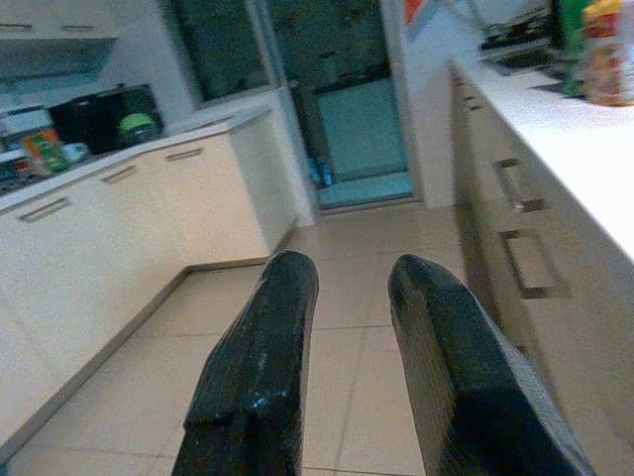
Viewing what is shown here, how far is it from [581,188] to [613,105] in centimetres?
23.6

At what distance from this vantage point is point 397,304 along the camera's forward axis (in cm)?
9.9

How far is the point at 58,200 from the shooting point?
134.2 cm

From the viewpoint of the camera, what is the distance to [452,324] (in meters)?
0.068

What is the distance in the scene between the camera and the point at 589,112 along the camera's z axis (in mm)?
471

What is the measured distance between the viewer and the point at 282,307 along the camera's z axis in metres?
0.073

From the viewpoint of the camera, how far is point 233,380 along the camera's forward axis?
0.197ft

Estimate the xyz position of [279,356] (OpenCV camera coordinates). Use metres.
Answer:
(-0.006, 0.018, 0.063)

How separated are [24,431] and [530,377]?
1550 millimetres

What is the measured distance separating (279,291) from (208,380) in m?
0.022

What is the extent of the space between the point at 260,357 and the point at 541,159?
0.411 metres

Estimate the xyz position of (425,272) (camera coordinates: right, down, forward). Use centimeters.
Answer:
(2.3, 0.7, 8.6)

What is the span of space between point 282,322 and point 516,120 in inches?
21.80

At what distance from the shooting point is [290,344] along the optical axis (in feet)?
0.213

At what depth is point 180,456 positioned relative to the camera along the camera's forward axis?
57 millimetres

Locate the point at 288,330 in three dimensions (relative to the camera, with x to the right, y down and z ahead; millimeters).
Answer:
(-5, 16, 67)

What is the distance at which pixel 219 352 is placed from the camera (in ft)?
0.218
